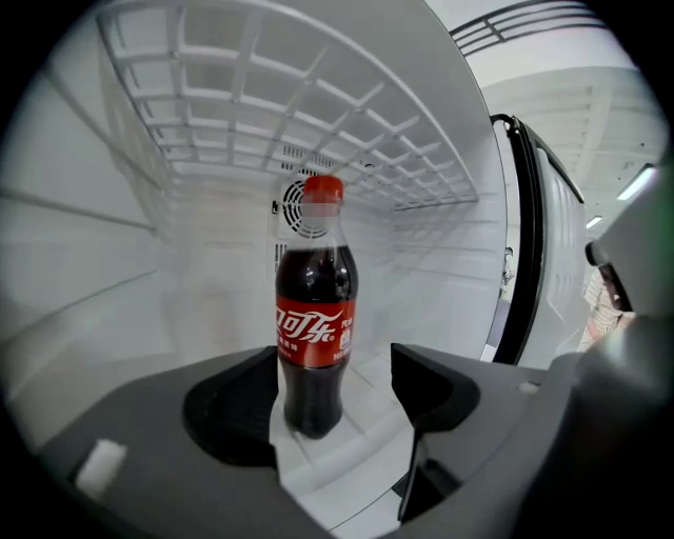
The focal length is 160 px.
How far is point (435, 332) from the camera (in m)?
0.239
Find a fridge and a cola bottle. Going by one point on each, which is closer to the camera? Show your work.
Fridge: at (204, 163), depth ≈ 13.2 cm
Cola bottle: at (317, 276), depth ≈ 8.5 cm
Compare the depths: 8.5 < 13.2
Answer: cola bottle
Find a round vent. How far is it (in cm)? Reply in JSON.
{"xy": [293, 195], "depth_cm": 19.0}
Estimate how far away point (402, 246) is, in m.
0.289
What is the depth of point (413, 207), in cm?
26.3
